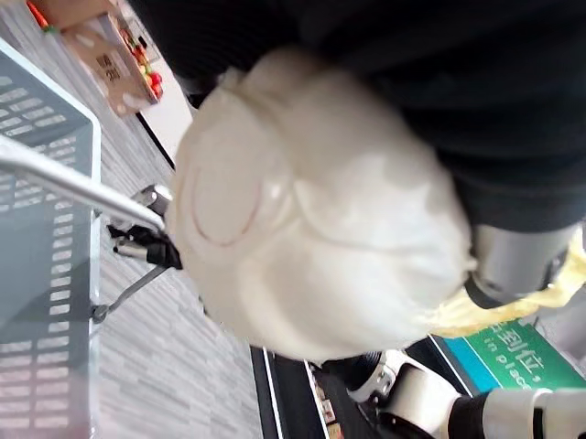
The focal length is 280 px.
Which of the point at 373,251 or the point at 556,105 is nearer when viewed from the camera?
the point at 556,105

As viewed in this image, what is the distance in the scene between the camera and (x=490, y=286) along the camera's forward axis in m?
0.085

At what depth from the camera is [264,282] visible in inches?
2.85

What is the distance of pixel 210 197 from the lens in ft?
0.245

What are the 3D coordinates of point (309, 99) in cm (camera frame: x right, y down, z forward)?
(0.2, -2.9, 6.3)

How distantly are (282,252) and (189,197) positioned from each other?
0.033 meters

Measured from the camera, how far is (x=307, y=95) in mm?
63

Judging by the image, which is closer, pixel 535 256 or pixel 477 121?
pixel 477 121

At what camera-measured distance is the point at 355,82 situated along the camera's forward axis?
0.061 m

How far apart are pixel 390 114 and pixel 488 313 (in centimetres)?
12.6

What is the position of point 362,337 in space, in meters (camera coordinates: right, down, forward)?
(0.017, 0.030, 0.075)

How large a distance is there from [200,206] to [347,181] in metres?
0.041

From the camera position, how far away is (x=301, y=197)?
0.213 ft

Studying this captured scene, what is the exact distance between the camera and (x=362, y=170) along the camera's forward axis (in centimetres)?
6.3

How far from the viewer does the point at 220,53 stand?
0.075 metres

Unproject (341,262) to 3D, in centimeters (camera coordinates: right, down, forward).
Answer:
(1.0, 0.8, 6.6)

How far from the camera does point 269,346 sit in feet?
0.264

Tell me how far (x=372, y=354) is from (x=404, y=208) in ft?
0.835

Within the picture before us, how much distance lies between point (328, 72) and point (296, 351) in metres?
0.074

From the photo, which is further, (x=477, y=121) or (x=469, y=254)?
(x=469, y=254)
